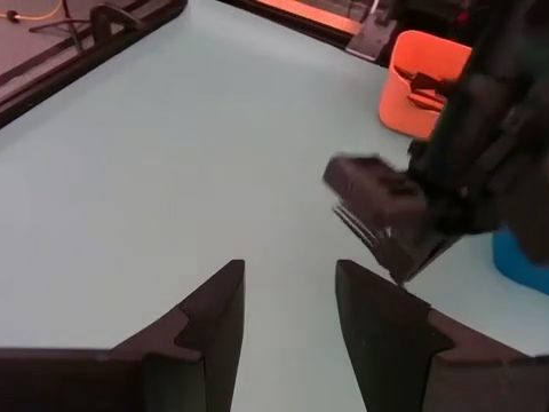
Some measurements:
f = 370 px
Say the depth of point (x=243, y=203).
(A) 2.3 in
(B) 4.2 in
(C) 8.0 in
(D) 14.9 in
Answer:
D
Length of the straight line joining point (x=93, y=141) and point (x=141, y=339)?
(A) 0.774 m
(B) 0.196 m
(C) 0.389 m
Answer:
C
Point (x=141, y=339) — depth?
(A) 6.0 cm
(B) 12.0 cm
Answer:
A
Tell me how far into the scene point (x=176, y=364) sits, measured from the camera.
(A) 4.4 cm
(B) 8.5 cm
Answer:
A
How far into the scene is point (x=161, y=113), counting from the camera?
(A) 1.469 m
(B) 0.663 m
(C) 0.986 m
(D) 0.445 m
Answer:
D
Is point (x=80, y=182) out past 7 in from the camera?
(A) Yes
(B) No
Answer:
A
